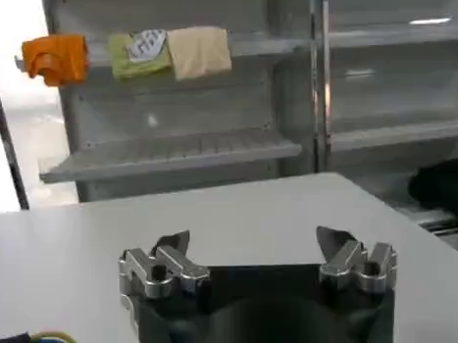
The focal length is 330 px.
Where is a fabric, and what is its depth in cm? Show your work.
Pixel: (198, 44)
Edge pixels: (172, 56), (228, 47)
Size in the image = √((228 − 172)² + (56 − 47)²) = 57 px
True size ≈ 18.5 cm
Distance = focal length × true size / size in the image = 330 × 18.5 / 57 = 107.1 cm
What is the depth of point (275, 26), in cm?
140.4
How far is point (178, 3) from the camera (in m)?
1.380
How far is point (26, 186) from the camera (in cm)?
114.8
